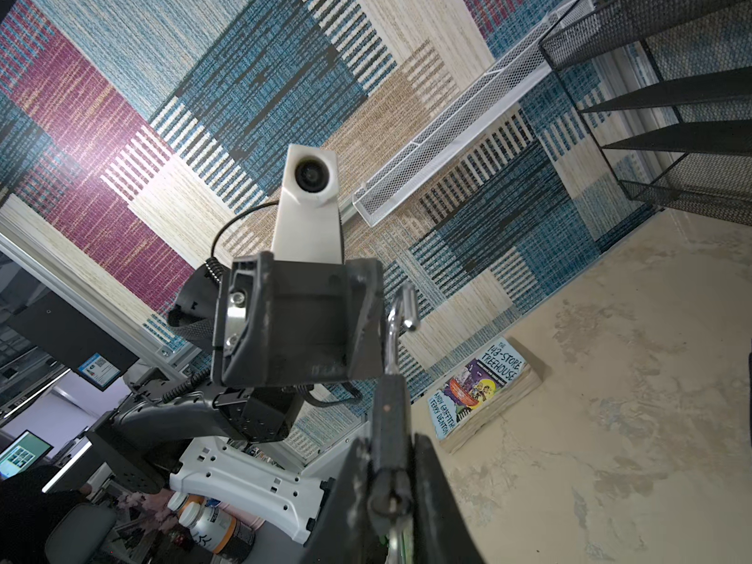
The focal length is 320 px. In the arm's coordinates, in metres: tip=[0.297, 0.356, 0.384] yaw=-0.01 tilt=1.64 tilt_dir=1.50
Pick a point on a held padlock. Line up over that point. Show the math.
Held padlock: pixel (390, 429)
Where the gripper would land: (387, 459)
Offset right in the image ≈ 0.009 m
Offset up in the image ≈ -0.003 m
Image right, in the arm's axes = (cos(yaw), sin(yaw)) = (cos(-0.01), sin(-0.01)) = (1.000, -0.010)
Image up, in the arm's axes = (-sin(yaw), cos(yaw)) = (0.010, 1.000)
Move = offset right × image right + offset up × image up = 0.009 × (1.000, -0.010) + (-0.003) × (0.010, 1.000) = (0.009, -0.003) m
New position = tip + move = (0.297, 0.356) + (0.009, -0.003) = (0.306, 0.353) m
Length of the move = √(0.009² + (-0.003)²) = 0.009 m
Lined up already (within 0.02 m)? 0.009 < 0.02, so yes
